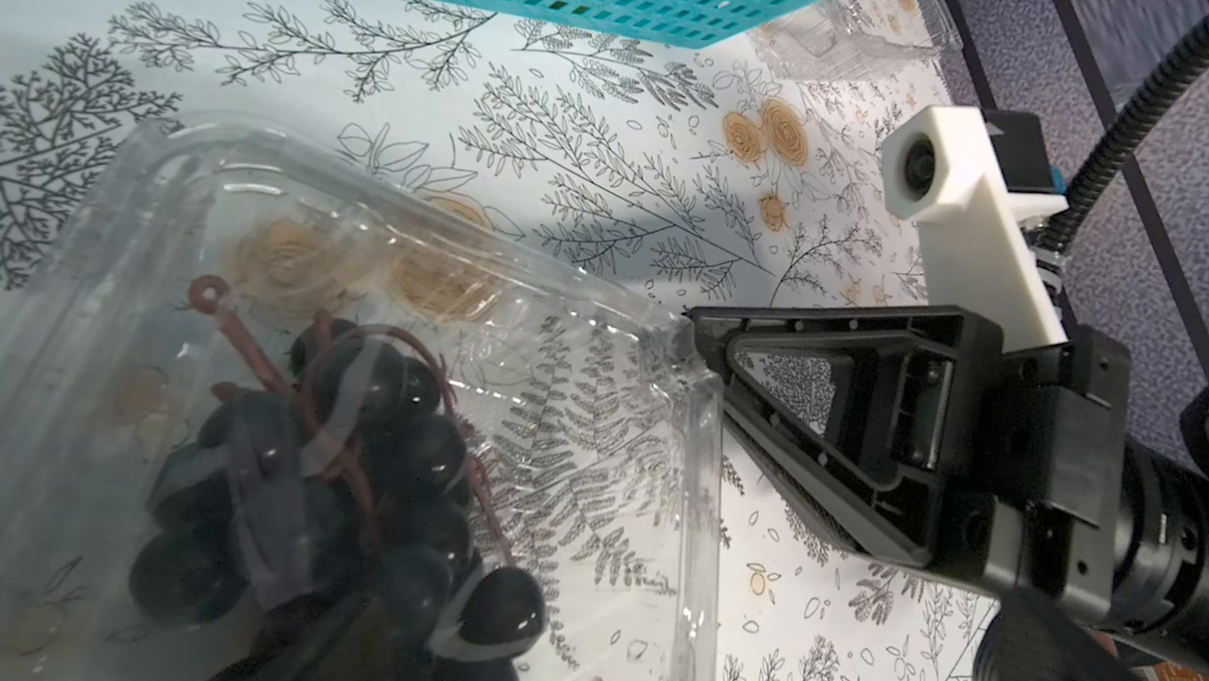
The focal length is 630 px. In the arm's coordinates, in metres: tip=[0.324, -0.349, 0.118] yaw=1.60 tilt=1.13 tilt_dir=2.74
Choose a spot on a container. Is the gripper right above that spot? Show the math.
Container: pixel (24, 667)
Where the gripper would land: (423, 621)
Offset right in the image ≈ -0.072 m
Offset up in the image ≈ -0.007 m
Image right, in the arm's axes = (cos(yaw), sin(yaw)) = (cos(1.60), sin(1.60)) = (-0.029, 1.000)
Image up, in the arm's axes = (-sin(yaw), cos(yaw)) = (-1.000, -0.029)
Move = offset right × image right + offset up × image up = -0.072 × (-0.029, 1.000) + (-0.007) × (-1.000, -0.029) = (0.009, -0.072) m
New position = tip + move = (0.324, -0.349) + (0.009, -0.072) = (0.333, -0.421) m
Length of the move = √(0.009² + (-0.072)²) = 0.073 m
Lined up (within 0.02 m)? 0.073 ≥ 0.02, so no
